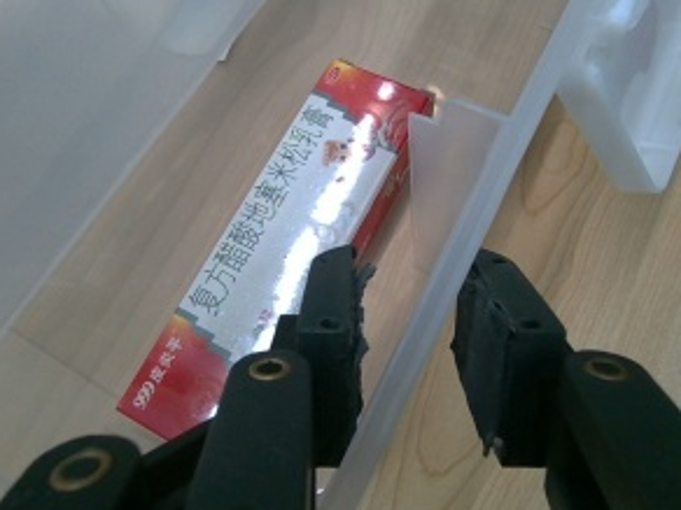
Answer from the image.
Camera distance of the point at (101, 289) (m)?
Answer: About 0.195 metres.
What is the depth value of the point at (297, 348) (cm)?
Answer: About 7.8 centimetres.
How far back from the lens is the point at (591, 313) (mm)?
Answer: About 167 millimetres.
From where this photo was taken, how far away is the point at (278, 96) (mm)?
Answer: About 216 millimetres.
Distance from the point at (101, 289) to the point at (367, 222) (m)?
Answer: About 0.107 metres.
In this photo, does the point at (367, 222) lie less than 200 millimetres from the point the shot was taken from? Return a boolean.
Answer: True
